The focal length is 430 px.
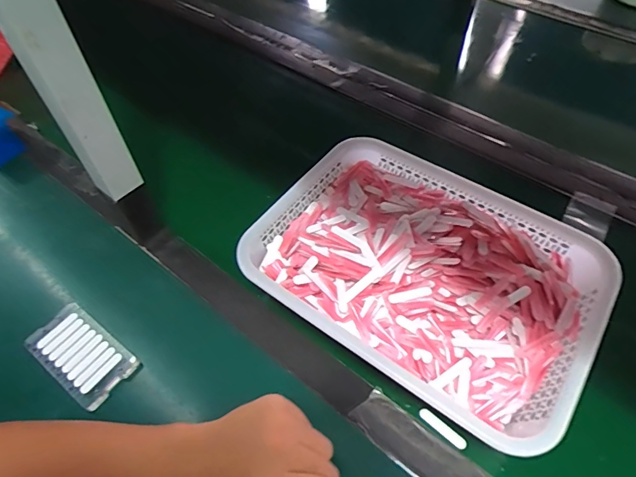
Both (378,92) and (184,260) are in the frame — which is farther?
(378,92)

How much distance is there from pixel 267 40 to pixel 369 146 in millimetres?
434

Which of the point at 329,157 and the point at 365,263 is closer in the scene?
the point at 365,263

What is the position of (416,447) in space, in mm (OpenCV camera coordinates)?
(97, 207, 422)

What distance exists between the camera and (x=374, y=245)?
1.643ft

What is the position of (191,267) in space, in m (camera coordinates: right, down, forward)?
(-0.162, 0.037, 0.548)

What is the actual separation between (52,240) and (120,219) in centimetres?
11.0

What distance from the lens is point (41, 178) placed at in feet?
2.099

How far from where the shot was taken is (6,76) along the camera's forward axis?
2.542 feet

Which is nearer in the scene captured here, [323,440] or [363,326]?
[323,440]

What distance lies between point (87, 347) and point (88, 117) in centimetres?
25.1

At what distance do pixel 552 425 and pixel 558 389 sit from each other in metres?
0.041

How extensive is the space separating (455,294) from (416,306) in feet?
0.168

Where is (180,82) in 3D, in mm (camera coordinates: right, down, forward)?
(-279, -317, 873)

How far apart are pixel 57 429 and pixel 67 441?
0.051ft

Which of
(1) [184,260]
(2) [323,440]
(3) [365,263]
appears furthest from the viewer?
(1) [184,260]

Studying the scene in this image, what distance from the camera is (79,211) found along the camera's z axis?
605mm

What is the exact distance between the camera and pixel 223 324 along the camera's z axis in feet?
1.722

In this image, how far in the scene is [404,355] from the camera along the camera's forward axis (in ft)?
1.441

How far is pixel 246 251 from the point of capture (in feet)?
1.573

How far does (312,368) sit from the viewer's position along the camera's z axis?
480 mm

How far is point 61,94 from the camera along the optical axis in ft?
1.183

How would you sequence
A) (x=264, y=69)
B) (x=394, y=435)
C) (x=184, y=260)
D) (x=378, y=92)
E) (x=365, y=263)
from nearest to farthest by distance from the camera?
(x=394, y=435) → (x=365, y=263) → (x=184, y=260) → (x=378, y=92) → (x=264, y=69)
